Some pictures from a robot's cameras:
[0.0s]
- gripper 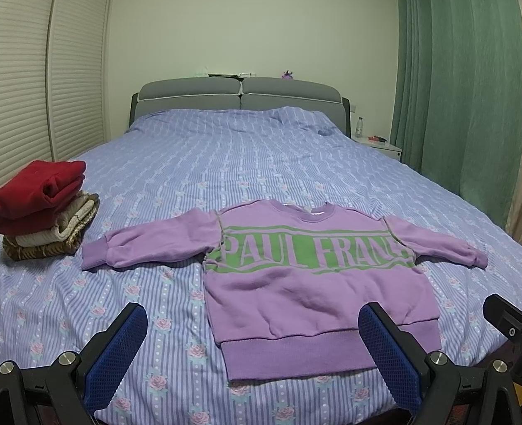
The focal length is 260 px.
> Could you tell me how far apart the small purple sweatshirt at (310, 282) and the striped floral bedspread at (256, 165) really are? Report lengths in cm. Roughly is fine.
50 centimetres
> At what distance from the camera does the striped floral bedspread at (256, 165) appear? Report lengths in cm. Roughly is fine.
78 centimetres
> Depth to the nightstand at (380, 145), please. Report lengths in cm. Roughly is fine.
224 centimetres
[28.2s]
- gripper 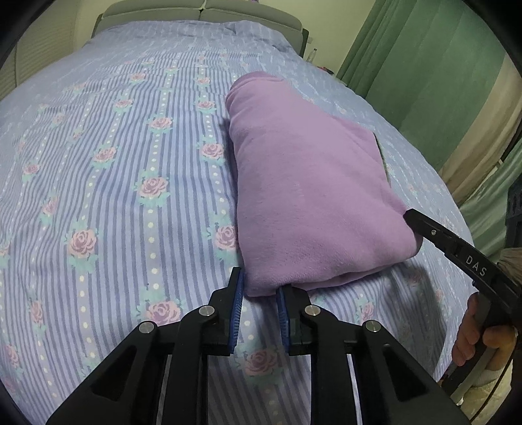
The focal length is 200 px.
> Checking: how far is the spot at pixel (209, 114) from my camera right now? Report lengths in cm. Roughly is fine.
20 centimetres
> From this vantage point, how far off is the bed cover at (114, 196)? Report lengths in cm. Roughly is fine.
11 centimetres
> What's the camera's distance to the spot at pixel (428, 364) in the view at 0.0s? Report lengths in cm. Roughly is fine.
6 centimetres
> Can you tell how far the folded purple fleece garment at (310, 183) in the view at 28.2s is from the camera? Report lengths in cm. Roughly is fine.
11 centimetres
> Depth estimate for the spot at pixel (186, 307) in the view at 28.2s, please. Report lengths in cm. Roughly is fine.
10 centimetres
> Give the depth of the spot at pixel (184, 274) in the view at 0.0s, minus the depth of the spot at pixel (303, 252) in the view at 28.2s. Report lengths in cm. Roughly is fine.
27 centimetres
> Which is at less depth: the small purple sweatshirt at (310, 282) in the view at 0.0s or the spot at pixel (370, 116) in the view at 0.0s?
the small purple sweatshirt at (310, 282) in the view at 0.0s
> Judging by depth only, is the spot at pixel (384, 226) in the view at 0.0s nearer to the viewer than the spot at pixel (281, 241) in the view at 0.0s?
no
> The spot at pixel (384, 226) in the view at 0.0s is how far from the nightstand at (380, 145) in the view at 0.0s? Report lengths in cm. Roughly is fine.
206 centimetres
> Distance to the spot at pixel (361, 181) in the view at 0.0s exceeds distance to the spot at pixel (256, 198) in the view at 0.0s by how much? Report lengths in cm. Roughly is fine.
16 centimetres
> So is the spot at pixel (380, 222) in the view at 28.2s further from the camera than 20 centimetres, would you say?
no
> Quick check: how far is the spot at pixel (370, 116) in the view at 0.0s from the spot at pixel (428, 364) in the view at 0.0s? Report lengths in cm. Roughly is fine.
268 centimetres
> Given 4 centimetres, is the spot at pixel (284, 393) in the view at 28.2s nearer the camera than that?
no
